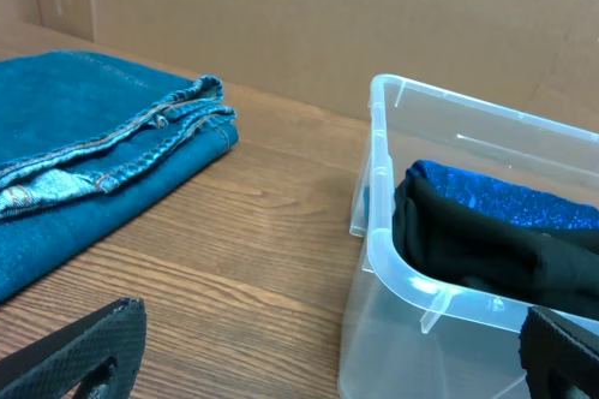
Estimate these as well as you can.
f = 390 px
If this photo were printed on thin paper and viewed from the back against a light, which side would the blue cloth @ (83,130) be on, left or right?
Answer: right
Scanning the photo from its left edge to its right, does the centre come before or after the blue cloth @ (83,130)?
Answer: after
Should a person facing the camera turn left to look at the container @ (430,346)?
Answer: yes
